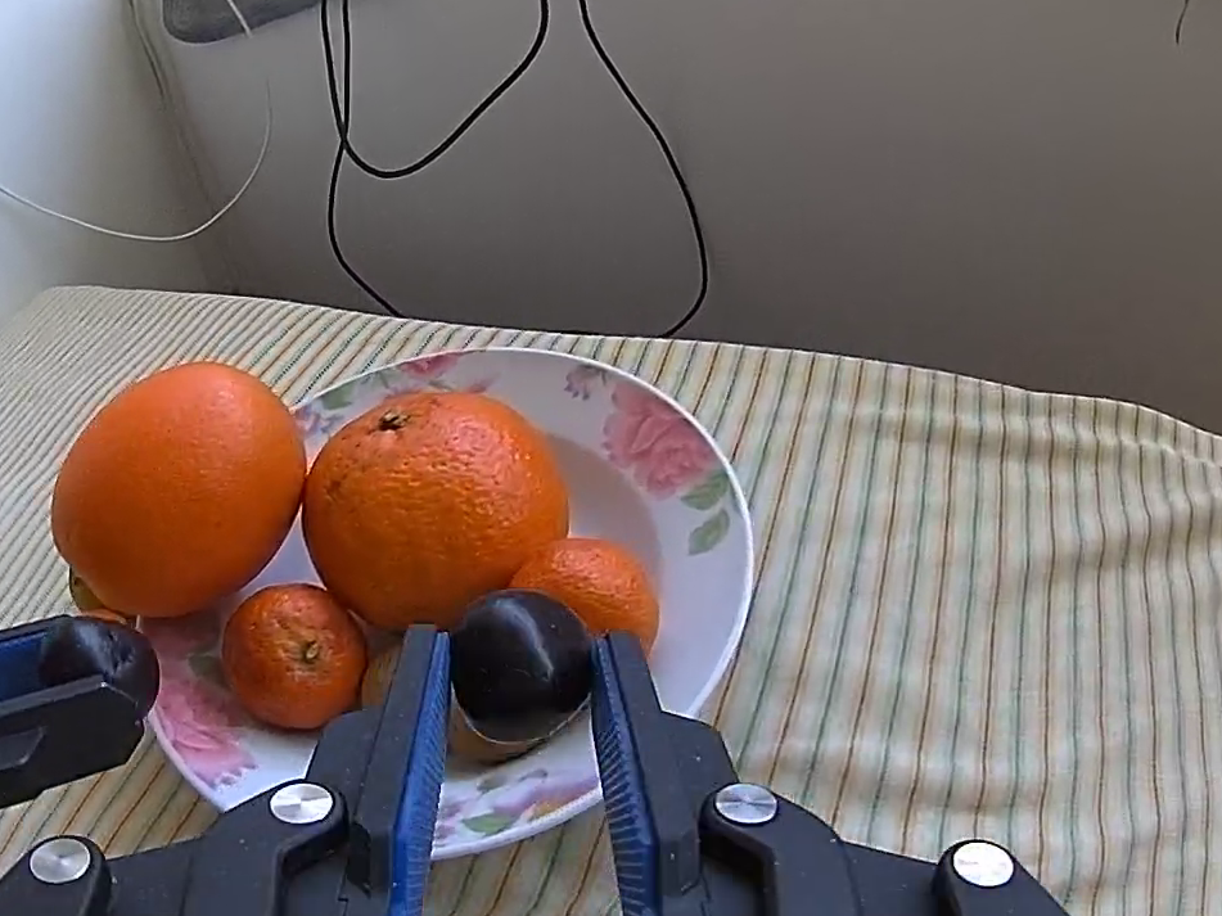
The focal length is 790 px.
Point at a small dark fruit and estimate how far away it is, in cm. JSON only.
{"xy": [517, 648], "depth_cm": 11.7}
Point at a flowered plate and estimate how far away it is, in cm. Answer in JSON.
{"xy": [652, 484], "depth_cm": 23.4}
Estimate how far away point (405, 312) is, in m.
0.628
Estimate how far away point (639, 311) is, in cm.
53.9
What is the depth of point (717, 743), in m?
0.093
